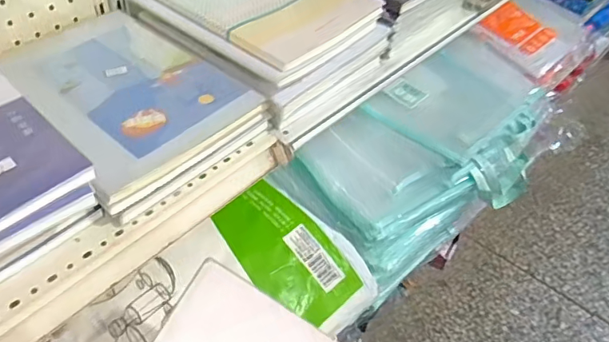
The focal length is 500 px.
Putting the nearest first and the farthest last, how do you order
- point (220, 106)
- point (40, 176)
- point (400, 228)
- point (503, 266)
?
point (40, 176)
point (220, 106)
point (400, 228)
point (503, 266)

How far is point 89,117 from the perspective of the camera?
1.443 feet

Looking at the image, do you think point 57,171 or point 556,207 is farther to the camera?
point 556,207

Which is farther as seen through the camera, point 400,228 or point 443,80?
point 443,80

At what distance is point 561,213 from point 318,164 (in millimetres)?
1019

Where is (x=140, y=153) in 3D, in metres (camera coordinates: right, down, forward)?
(-0.140, -0.015, 0.416)

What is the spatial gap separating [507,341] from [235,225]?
2.822 ft

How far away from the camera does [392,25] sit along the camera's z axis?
2.027 feet

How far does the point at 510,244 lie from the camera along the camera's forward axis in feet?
4.575

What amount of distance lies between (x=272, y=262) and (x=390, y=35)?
30.9 cm

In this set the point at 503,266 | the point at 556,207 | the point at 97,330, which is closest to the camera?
the point at 97,330

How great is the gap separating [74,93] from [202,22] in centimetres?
15.9

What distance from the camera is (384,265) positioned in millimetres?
679

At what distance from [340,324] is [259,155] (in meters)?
0.242

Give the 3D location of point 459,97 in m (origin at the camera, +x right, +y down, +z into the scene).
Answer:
(0.257, -0.126, 0.881)

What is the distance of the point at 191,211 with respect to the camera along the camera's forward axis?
0.443m

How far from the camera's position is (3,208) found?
307 millimetres

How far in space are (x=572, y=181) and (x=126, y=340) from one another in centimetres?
142.9

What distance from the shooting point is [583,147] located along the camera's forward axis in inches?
64.10

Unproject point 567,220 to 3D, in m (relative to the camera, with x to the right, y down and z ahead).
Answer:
(0.710, 0.135, 1.474)

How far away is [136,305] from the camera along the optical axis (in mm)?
538

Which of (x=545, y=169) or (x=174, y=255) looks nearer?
(x=174, y=255)

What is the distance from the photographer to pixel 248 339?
1.292 feet
